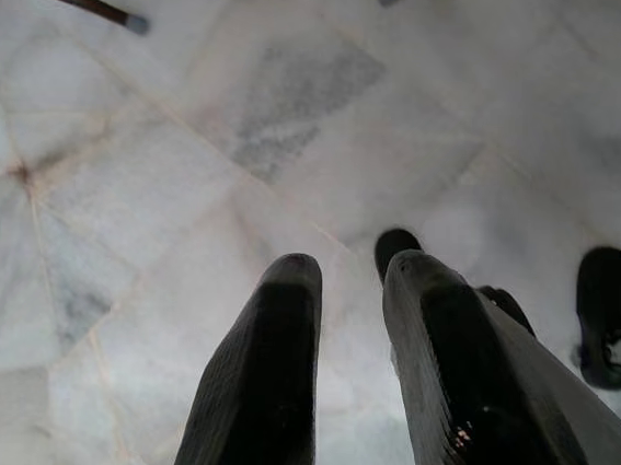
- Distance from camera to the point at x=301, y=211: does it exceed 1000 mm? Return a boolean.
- False
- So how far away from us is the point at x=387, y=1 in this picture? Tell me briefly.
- Its depth is about 661 mm.
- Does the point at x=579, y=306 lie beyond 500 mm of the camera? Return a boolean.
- True
